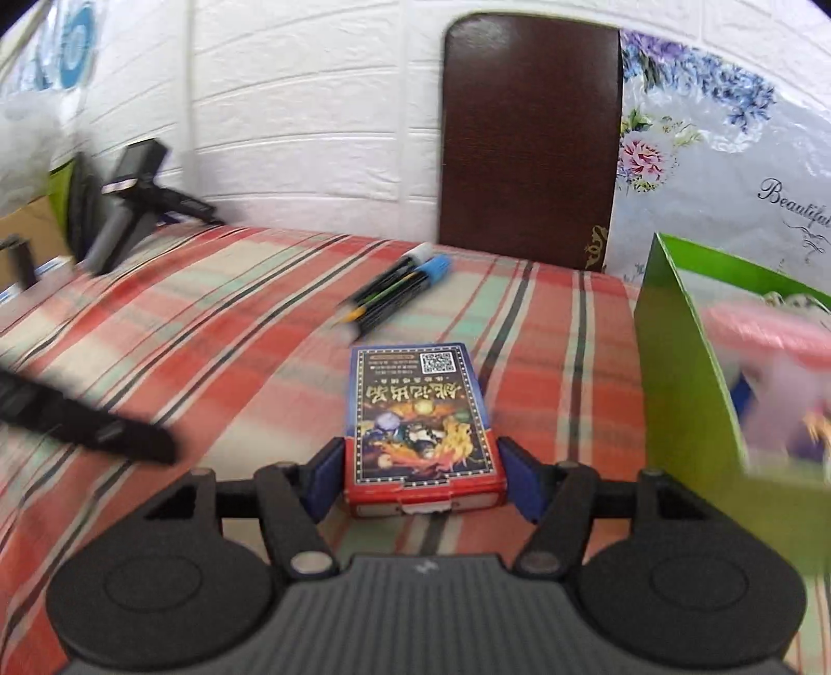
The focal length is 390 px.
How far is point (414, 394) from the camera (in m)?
0.15
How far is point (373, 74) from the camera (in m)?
0.32
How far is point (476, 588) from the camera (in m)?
0.05
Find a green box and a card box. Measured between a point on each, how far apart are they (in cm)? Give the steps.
Green box: at (681, 374), depth ≈ 13.5 cm
Card box: at (420, 421), depth ≈ 13.7 cm
Difference in the image plane ≈ 10.9 cm
Depth difference = 13.7 - 13.5 = 0.2 cm
Distance = sqrt(difference in the image plane^2 + depth difference^2) = sqrt(10.9^2 + 0.2^2) = 10.9 cm
